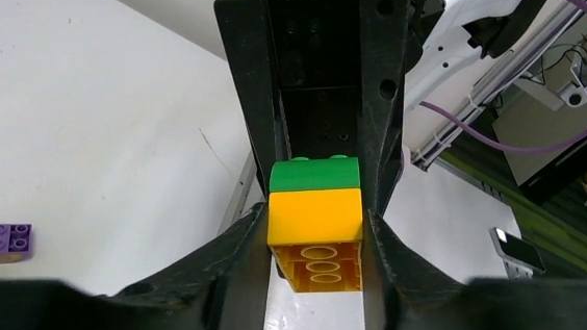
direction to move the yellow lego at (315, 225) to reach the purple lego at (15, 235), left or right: left
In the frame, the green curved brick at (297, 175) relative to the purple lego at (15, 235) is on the right.
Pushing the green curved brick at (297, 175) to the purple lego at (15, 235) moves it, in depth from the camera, farther
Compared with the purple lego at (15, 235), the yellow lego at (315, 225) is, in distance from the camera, closer.
